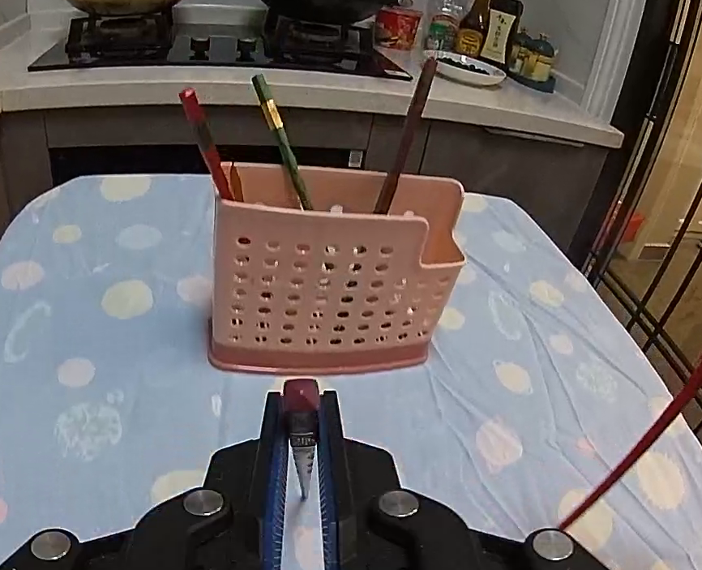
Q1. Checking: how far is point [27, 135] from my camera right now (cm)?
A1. The depth is 70.2 centimetres.

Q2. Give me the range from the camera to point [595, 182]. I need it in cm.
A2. Close to 113.0 centimetres.

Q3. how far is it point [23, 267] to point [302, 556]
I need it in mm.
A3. I get 365 millimetres.

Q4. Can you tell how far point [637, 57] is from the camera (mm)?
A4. It's 966 millimetres away.

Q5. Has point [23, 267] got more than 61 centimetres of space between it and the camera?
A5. no

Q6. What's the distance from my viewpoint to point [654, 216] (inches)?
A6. Close to 82.6 inches.

